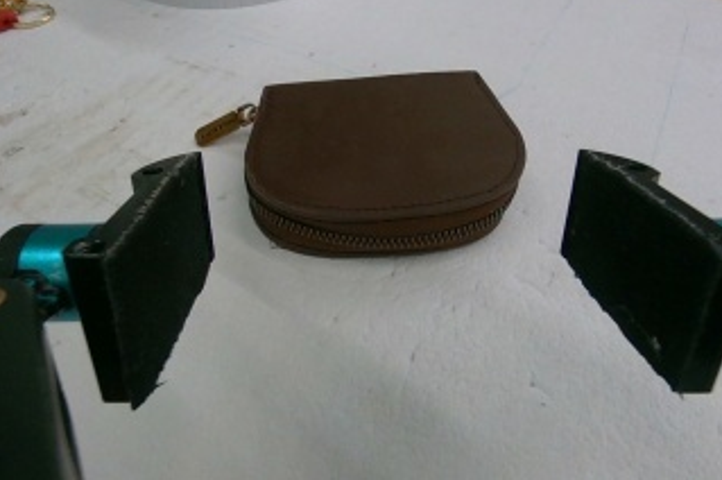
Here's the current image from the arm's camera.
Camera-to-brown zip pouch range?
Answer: In this image, the depth of the brown zip pouch is roughly 18.3 cm.
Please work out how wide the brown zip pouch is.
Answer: A gripper closing on the brown zip pouch needs an opening of about 10.2 cm.
